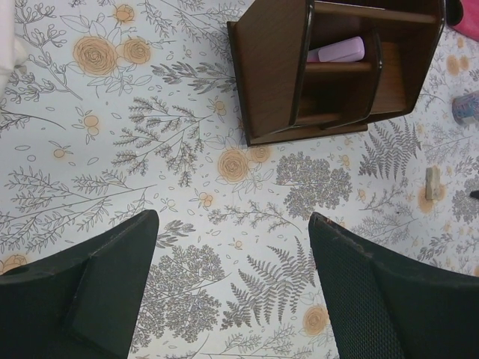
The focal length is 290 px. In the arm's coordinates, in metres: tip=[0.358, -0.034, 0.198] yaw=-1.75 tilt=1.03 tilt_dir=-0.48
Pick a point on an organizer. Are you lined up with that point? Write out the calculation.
Organizer: at (293, 100)
Going straight down, the gripper lands at: (159, 211)
Gap right in the image ≈ 0.096 m
Gap up in the image ≈ 0.101 m
Image right, in the arm's axes = (cos(yaw), sin(yaw)) = (cos(-1.75), sin(-1.75)) = (-0.178, -0.984)
Image up, in the arm's axes = (-sin(yaw), cos(yaw)) = (0.984, -0.178)
Move = gap right × image right + gap up × image up = 0.096 × (-0.178, -0.984) + 0.101 × (0.984, -0.178) = (0.082, -0.112) m
Goal = tip + move = (0.358, -0.034) + (0.082, -0.112) = (0.440, -0.146) m
Length of the move = √(0.082² + (-0.112)²) = 0.139 m
Lined up (within 0.02 m)? 0.139 ≥ 0.02, so no
